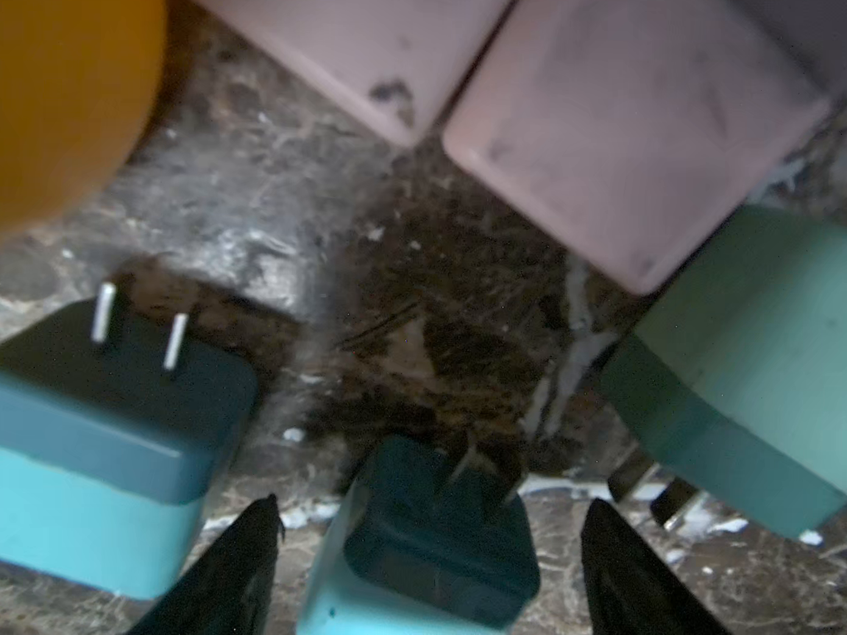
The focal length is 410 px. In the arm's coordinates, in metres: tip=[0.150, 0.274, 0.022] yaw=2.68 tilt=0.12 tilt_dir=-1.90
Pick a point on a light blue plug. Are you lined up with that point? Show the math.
Light blue plug: at (418, 551)
Spot straight below the gripper: (429, 508)
Offset right in the image ≈ -0.002 m
Offset up in the image ≈ 0.004 m
Image right, in the arm's axes = (cos(yaw), sin(yaw)) = (cos(2.68), sin(2.68)) = (-0.895, 0.445)
Image up, in the arm's axes = (-sin(yaw), cos(yaw)) = (-0.445, -0.895)
Move = offset right · image right + offset up · image up = -0.002 · (-0.895, 0.445) + 0.004 · (-0.445, -0.895) = (0.000, -0.004) m
New position = tip + move = (0.150, 0.274) + (0.000, -0.004) = (0.150, 0.270) m
Length of the move = √(0.000² + (-0.004)²) = 0.004 m
Lined up (within 0.02 m)? 0.004 < 0.02, so yes
